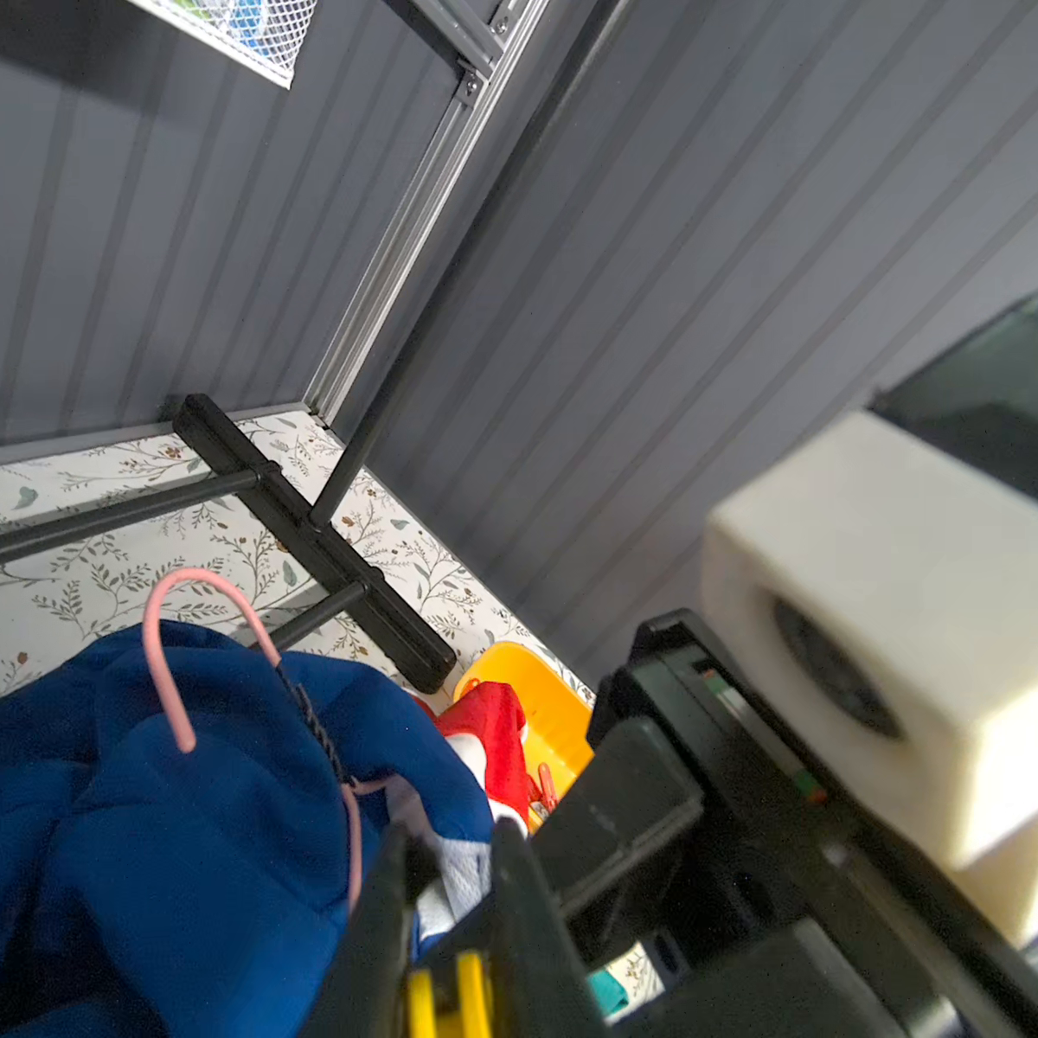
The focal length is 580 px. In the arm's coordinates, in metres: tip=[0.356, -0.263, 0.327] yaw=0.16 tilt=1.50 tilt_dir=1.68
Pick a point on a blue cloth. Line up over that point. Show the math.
Blue cloth: at (70, 881)
Going straight down, the gripper lands at: (448, 847)
Offset right in the image ≈ -0.053 m
Offset up in the image ≈ 0.031 m (measured parallel to the ground, though from here the point appears below the landing spot)
Image right, in the arm's axes = (cos(yaw), sin(yaw)) = (cos(0.16), sin(0.16)) = (0.987, 0.159)
Image up, in the arm's axes = (-sin(yaw), cos(yaw)) = (-0.159, 0.987)
Move = offset right × image right + offset up × image up = -0.053 × (0.987, 0.159) + 0.031 × (-0.159, 0.987) = (-0.057, 0.022) m
New position = tip + move = (0.356, -0.263) + (-0.057, 0.022) = (0.299, -0.241) m
Distance to move = √((-0.057)² + 0.022²) = 0.061 m
Already lined up (within 0.02 m)? 0.061 ≥ 0.02, so no
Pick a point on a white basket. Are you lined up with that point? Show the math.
White basket: at (266, 45)
Going straight down, the gripper lands at: (448, 847)
Offset right in the image ≈ -0.153 m
Offset up in the image ≈ 0.350 m
Image right, in the arm's axes = (cos(yaw), sin(yaw)) = (cos(0.16), sin(0.16)) = (0.987, 0.159)
Image up, in the arm's axes = (-sin(yaw), cos(yaw)) = (-0.159, 0.987)
Move = offset right × image right + offset up × image up = -0.153 × (0.987, 0.159) + 0.350 × (-0.159, 0.987) = (-0.207, 0.321) m
New position = tip + move = (0.356, -0.263) + (-0.207, 0.321) = (0.149, 0.058) m
Distance to move = √((-0.207)² + 0.321²) = 0.382 m
Lined up (within 0.02 m)? 0.382 ≥ 0.02, so no
